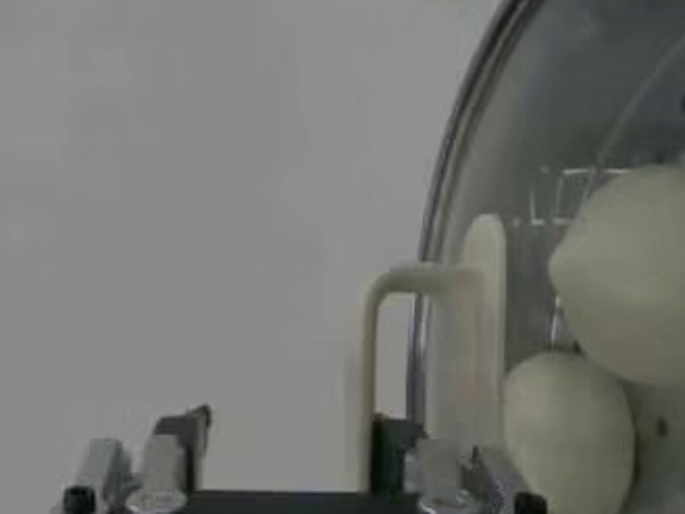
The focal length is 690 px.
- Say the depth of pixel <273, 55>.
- ~53.7 centimeters
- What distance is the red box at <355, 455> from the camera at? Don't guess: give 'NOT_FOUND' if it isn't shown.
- NOT_FOUND
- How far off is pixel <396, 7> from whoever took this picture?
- ~55.9 centimeters
